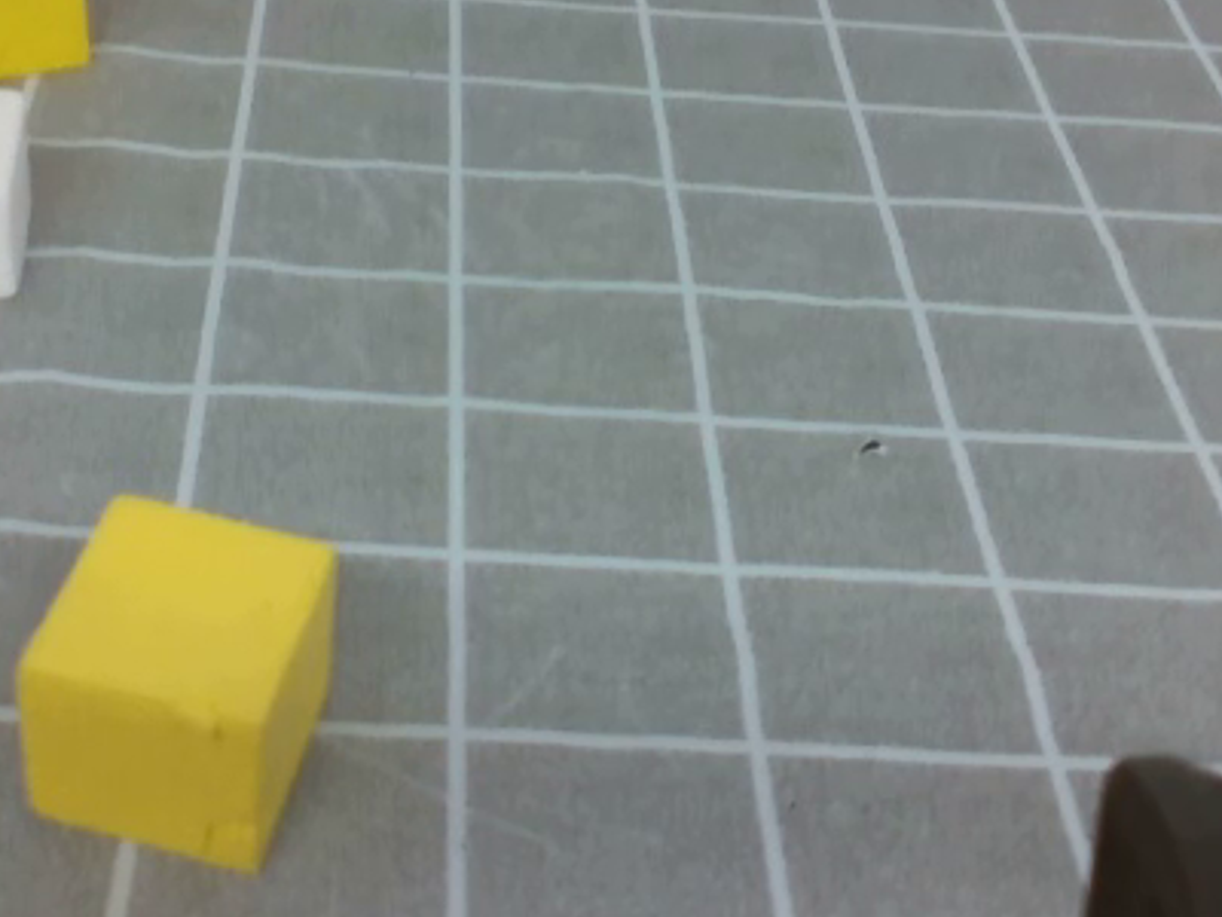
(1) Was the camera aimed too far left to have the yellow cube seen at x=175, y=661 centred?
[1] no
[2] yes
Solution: 1
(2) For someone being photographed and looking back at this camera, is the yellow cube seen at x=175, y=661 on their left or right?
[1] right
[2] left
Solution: 1
